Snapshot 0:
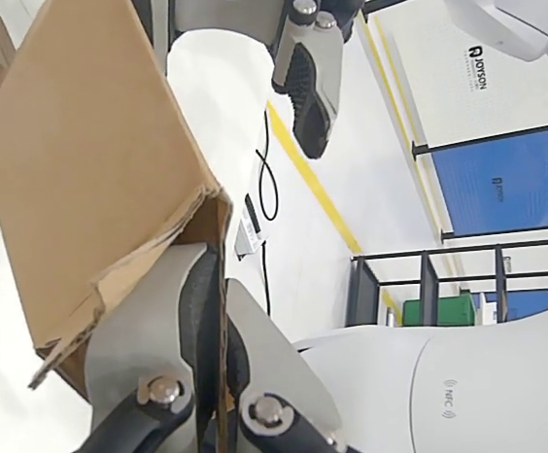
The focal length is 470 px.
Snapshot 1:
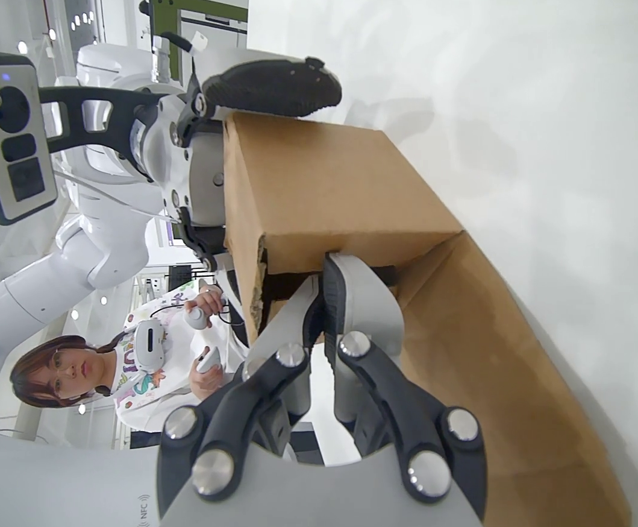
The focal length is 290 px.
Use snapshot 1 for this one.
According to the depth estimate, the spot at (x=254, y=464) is 0.2 ft from the camera.
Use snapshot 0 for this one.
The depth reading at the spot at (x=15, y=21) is 0.9 ft.
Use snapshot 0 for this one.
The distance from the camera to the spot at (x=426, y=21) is 11.2 ft.
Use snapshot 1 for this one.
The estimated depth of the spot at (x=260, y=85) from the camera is 0.4 ft.
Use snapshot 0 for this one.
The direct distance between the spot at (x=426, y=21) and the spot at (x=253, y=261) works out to 8.3 ft.
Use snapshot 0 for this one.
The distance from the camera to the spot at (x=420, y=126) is 13.2 ft.
